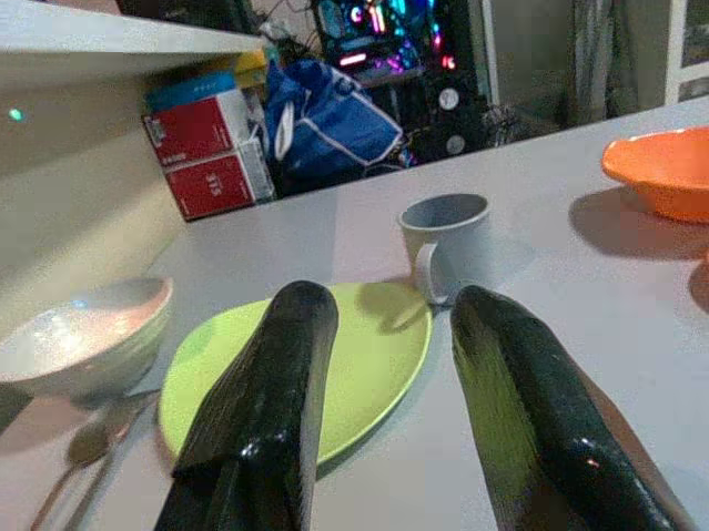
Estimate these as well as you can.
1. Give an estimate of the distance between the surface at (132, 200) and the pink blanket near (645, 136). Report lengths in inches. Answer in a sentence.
There isn't a pink blanket in this view.
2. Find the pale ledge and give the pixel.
(99, 43)
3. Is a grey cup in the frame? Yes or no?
Yes
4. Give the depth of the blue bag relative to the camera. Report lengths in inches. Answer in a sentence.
That's 34.6 in.
